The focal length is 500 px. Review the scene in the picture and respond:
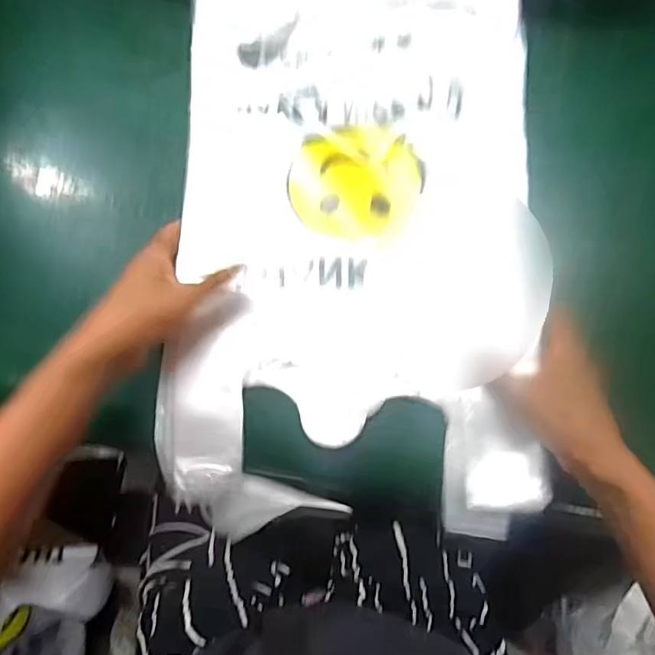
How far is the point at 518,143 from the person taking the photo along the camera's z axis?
1.501ft

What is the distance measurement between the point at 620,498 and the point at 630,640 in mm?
218

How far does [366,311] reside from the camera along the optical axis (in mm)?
434

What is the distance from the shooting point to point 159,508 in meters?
0.545

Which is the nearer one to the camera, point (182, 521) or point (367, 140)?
point (367, 140)

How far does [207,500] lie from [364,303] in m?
0.216

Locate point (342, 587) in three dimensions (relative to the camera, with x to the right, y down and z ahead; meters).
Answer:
(0.017, 0.275, 0.503)

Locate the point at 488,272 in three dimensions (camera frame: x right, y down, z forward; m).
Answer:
(0.132, -0.042, 0.416)

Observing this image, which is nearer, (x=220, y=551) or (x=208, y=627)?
(x=208, y=627)

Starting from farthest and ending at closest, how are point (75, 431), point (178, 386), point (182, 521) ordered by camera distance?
1. point (182, 521)
2. point (178, 386)
3. point (75, 431)

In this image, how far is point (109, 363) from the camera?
353 millimetres

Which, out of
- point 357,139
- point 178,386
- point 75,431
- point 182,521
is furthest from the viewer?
point 182,521

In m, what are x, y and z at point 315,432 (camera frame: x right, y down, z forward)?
(-0.009, 0.090, 0.415)

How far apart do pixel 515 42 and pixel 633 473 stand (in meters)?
0.380

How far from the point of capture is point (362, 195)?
0.454 meters

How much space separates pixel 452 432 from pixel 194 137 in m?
0.348

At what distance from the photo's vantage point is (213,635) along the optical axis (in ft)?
1.498

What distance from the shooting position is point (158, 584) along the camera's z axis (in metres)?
0.493

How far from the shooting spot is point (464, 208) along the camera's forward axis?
0.438 metres

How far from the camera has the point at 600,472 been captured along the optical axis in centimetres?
32.7

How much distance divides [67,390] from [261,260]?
19.2 cm

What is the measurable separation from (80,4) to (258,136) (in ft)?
0.767
